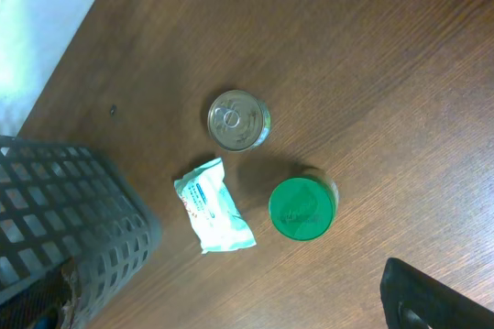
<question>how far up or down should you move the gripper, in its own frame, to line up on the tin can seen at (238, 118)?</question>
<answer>The up/down offset of the tin can seen at (238, 118) from the tool axis, in the gripper frame, is 0.031 metres down.</answer>
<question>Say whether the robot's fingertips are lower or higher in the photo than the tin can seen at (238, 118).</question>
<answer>The robot's fingertips are lower in the photo.</answer>
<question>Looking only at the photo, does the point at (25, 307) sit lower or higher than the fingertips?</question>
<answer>In the photo, the point at (25, 307) appears lower than the fingertips.</answer>
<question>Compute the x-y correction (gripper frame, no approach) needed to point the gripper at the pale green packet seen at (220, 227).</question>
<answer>Move the gripper 0.018 metres left and 0.163 metres down.</answer>
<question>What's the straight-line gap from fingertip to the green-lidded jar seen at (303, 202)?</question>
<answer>0.214 metres, roughly.</answer>
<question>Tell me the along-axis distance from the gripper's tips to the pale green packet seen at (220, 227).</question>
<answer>Looks like 0.243 metres.</answer>
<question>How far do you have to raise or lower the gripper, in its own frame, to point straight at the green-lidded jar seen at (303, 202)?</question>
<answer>In the gripper frame, the vertical correction needed to align with the green-lidded jar seen at (303, 202) is 0.088 metres down.</answer>
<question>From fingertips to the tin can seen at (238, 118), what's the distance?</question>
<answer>Roughly 0.288 metres.</answer>
